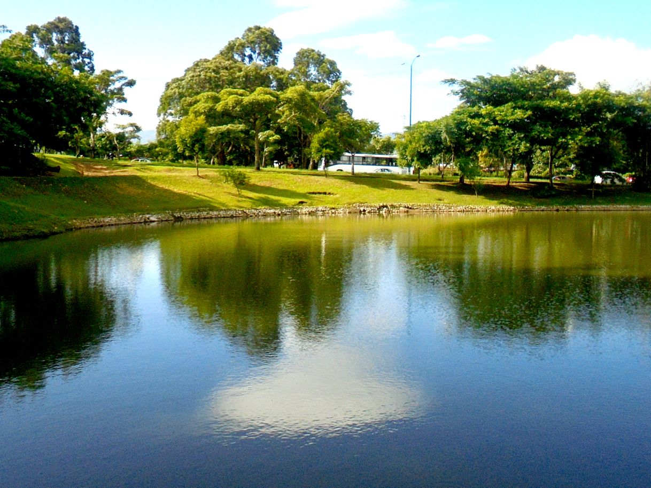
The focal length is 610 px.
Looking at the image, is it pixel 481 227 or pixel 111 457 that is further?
pixel 481 227

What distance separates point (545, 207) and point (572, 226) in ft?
51.0

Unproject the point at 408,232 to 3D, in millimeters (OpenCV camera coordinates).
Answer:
(4728, -658, 34875)

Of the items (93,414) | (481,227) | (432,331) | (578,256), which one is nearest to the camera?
(93,414)

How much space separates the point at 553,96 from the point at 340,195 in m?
24.8

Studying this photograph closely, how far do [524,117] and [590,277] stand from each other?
37.7 m

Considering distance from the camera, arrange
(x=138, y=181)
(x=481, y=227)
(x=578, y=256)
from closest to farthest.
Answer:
(x=578, y=256), (x=481, y=227), (x=138, y=181)

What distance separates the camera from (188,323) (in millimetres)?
14844

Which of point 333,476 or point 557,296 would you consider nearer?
point 333,476

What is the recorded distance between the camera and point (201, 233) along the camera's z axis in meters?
33.6

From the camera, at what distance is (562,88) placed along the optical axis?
6381 cm

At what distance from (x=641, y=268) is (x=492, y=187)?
39.0 meters

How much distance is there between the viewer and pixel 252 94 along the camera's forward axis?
5728 centimetres

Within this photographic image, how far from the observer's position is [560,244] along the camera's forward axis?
29.4 m

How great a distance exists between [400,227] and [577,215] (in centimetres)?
1828

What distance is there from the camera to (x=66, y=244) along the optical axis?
2858cm

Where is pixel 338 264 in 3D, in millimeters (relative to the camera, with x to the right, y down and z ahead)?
(502, 769, 23359)

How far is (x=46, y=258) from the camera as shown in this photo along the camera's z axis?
79.2 ft

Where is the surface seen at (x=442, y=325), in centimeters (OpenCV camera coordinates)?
(279, 195, 1456)

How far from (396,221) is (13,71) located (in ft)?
89.8

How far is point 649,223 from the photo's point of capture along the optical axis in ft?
134

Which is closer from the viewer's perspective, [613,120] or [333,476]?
[333,476]

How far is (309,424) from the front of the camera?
30.1 feet
